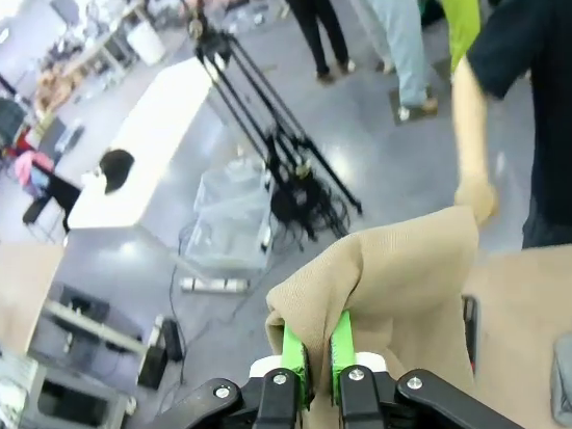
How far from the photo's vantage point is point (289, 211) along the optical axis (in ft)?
7.229

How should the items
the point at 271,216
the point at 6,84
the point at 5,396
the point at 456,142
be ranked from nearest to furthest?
the point at 5,396
the point at 456,142
the point at 271,216
the point at 6,84

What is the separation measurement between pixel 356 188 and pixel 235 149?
1133 mm

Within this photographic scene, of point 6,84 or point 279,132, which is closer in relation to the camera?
point 279,132

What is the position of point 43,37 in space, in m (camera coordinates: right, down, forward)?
(-3.966, -2.847, 4.753)

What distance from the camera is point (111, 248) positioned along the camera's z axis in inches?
114.50

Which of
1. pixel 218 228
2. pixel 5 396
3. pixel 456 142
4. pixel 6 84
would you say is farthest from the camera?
pixel 6 84

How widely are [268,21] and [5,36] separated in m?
4.385

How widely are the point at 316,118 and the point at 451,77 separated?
100.3 cm

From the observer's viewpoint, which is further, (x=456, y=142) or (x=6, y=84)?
(x=6, y=84)

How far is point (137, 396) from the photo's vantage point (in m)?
1.964

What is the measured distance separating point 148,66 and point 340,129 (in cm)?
414.8

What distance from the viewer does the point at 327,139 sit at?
246.9 centimetres

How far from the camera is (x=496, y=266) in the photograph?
0.714 metres

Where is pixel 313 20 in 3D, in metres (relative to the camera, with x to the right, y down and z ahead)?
(0.190, -1.430, 2.527)

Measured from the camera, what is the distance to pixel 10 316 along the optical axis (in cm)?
152.1

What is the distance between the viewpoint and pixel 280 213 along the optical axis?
2.233 m

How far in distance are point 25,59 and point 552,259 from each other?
691.3 centimetres

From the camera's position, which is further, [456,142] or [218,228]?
[218,228]

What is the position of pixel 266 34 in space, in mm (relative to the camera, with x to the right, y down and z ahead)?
(-229, -1994, 3877)

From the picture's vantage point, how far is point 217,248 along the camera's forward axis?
2.326 metres

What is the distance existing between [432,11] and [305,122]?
147.7cm

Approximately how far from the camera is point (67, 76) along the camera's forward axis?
536.8 centimetres
